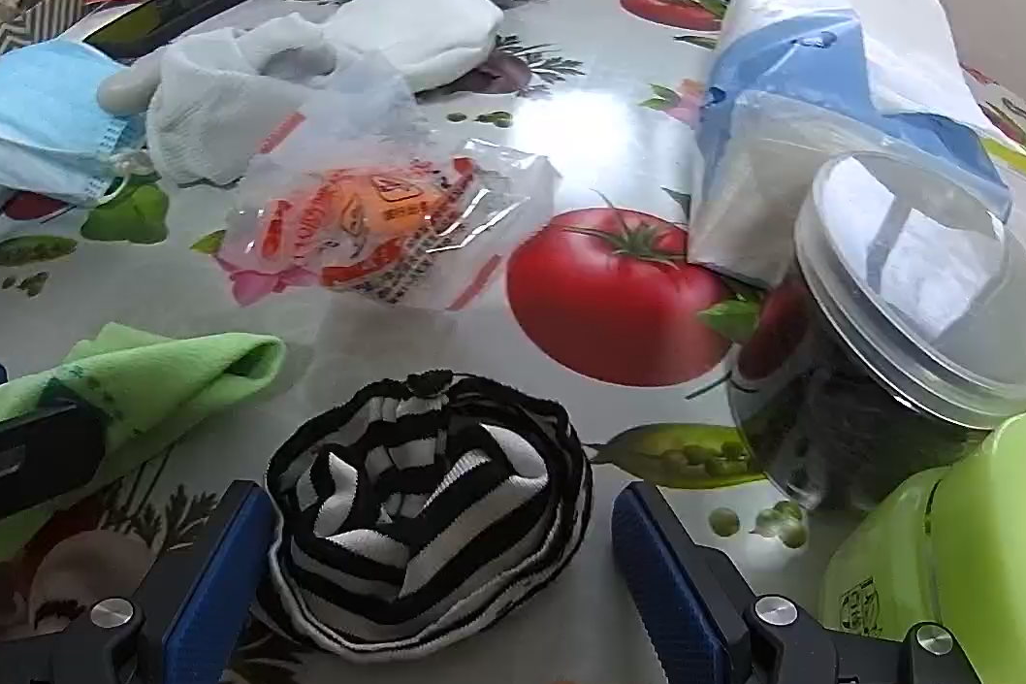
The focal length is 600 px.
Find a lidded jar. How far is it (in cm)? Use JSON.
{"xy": [895, 349], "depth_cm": 7.9}
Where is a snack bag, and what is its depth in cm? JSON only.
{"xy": [382, 231], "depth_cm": 14.4}
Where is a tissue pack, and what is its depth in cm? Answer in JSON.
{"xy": [829, 95], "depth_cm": 11.1}
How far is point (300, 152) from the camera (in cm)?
14.7
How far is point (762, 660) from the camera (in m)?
0.065
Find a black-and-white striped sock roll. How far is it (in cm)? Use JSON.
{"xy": [431, 512], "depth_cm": 10.2}
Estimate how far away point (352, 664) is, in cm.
10.5
